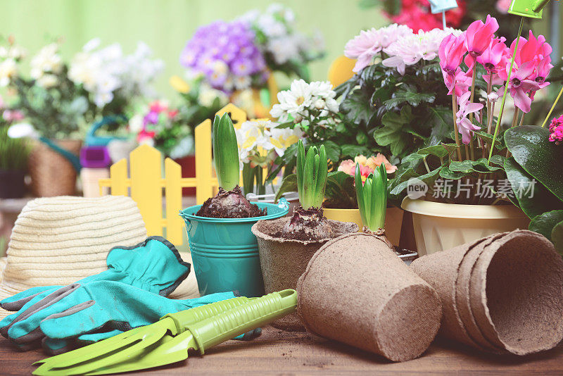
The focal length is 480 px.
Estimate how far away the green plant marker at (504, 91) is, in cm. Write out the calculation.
Opposite edges: (523, 17), (489, 163)
True span parallel to the image plane ≈ 22.3 cm
Span in the image = sqrt((523 - 489)^2 + (163 - 17)^2) = 150 px
Depth = focal length * true span / span in the image = 480 * 22.3 / 150 = 71.4 cm
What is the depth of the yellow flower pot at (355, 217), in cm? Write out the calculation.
Opposite edges: (323, 209), (399, 240)
True span parallel to the image plane ≈ 15.2 cm
Span in the image = sqrt((399 - 323)^2 + (240 - 209)^2) = 82 px
Depth = focal length * true span / span in the image = 480 * 15.2 / 82 = 89.0 cm
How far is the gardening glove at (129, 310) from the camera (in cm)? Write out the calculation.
Opposite edges: (0, 322), (234, 297)
True span parallel to the image plane ≈ 32.7 cm
Span in the image = sqrt((234 - 0)^2 + (322 - 297)^2) = 235 px
Depth = focal length * true span / span in the image = 480 * 32.7 / 235 = 66.8 cm
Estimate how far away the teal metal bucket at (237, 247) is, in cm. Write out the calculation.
Opposite edges: (179, 213), (287, 213)
True span parallel to the image plane ≈ 18.2 cm
Span in the image = 287 - 179 = 108 px
Depth = focal length * true span / span in the image = 480 * 18.2 / 108 = 80.9 cm
